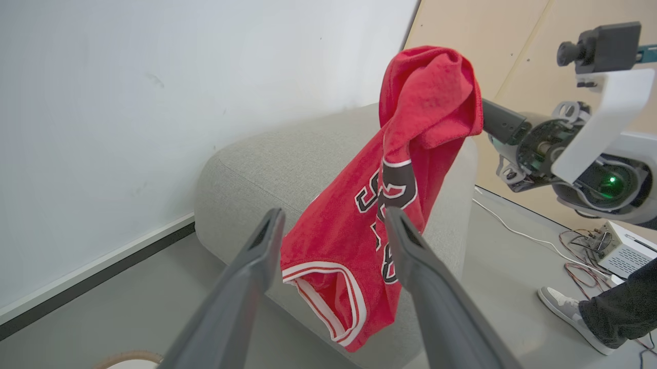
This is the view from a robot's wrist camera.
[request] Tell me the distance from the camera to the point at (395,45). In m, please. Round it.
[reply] 1.38 m.
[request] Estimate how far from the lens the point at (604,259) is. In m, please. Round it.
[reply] 1.13 m.
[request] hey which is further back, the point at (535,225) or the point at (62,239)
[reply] The point at (535,225).
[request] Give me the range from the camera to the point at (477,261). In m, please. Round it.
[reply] 1.00 m.
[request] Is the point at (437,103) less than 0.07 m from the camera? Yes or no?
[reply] No.
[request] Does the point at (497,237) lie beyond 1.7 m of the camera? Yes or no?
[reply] No.
